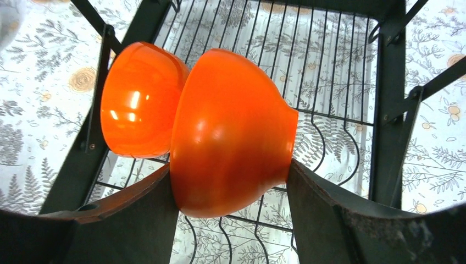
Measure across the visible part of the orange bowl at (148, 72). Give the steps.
True size ~ 9.6 cm
Edge pixels: (126, 156), (155, 45)
Apparent size = sqrt((155 - 126)**2 + (156 - 45)**2) = 115 px
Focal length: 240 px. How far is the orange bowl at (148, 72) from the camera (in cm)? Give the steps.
Distance = focal length * true size / apparent size = 240 * 9.6 / 115 = 20.0 cm
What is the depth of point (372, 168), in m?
0.238
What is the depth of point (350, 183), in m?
0.261
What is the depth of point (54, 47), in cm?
33.4
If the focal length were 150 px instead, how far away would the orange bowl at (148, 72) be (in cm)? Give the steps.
Distance = focal length * true size / apparent size = 150 * 9.6 / 115 = 12.5 cm
